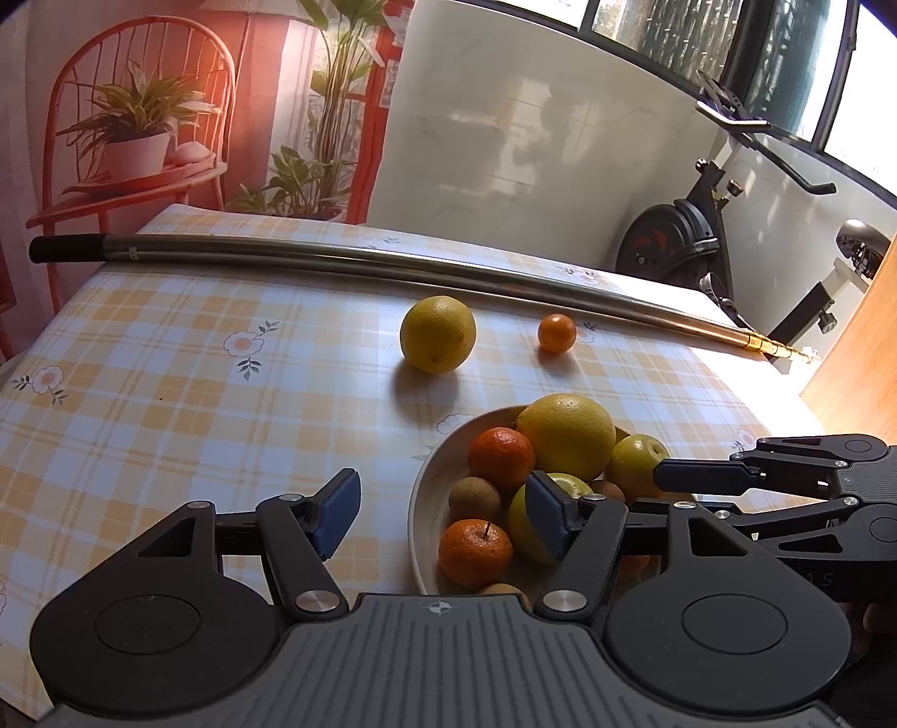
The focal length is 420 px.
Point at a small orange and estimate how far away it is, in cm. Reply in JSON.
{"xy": [499, 456], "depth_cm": 22.1}
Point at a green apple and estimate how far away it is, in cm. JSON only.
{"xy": [637, 456], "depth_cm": 23.4}
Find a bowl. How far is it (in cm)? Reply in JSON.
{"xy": [443, 469], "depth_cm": 22.6}
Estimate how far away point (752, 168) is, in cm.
108.1
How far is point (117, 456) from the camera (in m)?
0.193
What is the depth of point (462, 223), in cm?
149.4
